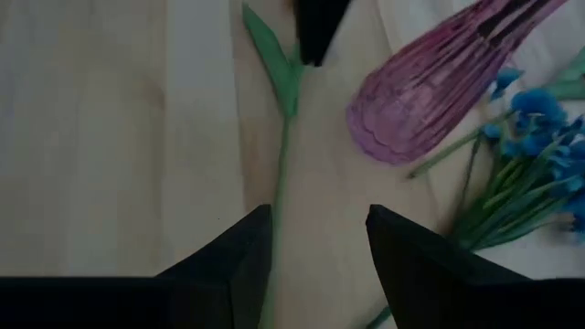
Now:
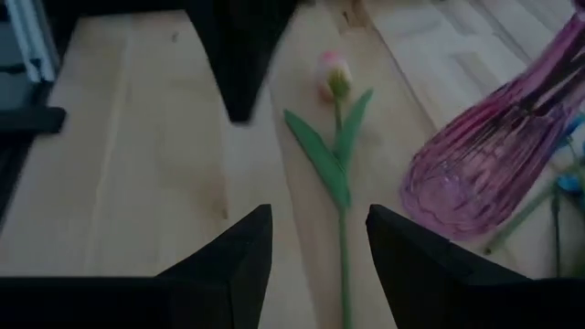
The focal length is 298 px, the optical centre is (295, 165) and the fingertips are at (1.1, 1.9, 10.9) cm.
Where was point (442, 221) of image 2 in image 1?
[380, 142]
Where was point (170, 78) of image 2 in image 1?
out of view
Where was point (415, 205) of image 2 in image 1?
[359, 124]
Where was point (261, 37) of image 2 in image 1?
out of view
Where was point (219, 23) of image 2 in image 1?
out of view
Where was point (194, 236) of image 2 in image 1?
[133, 131]
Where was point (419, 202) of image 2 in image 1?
[363, 122]
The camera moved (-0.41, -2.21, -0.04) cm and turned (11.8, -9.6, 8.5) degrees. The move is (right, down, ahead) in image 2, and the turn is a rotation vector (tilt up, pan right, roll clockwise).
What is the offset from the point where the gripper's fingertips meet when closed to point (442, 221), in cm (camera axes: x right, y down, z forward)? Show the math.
Match in image 1: (380, 142)
Lens distortion: small
Corrected for the turn = (380, 142) rotated by (-11.8, 9.6, -8.5) degrees = (437, 187)
Disparity in y = 187 - 221 = -34 px
Pixels from centre = 187 - 165 = 22 px
Depth = (focal length * move down - pixels from centre * move ahead) / disparity = (298 * (-2.21) - 22 * (-0.04)) / (-34) = (-658.58 - (-0.88)) / (-34) = -657.7 / (-34) = 19.3 cm
Right of the camera = (x - centre x) * depth / focal length = (442 - 295) * 19.3 / 298 = 9.5 cm
Down from the camera = (y - centre y) * depth / focal length = (221 - 165) * 19.3 / 298 = 3.6 cm
From the fingertips = (right, down, depth) - fingertips = (9.5, 3.6, 19.3) - (1.1, 1.9, 10.9) = (8.4, 1.7, 8.4) cm
Between the fingers? no
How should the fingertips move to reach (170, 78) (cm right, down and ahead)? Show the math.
Match in image 1: out of view, so can't triangulate
Depth ~ 27.7 cm
Right of the camera = (x - centre x) * depth / focal length = (170 - 295) * 27.7 / 298 = -11.6 cm
Down from the camera = (y - centre y) * depth / focal length = (78 - 165) * 27.7 / 298 = -8.1 cm
From the fingertips = (right, down, depth) - fingertips = (-11.6, -8.1, 27.7) - (1.1, 1.9, 10.9) = (-12.7, -10.0, 16.8) cm
Between the fingers? no
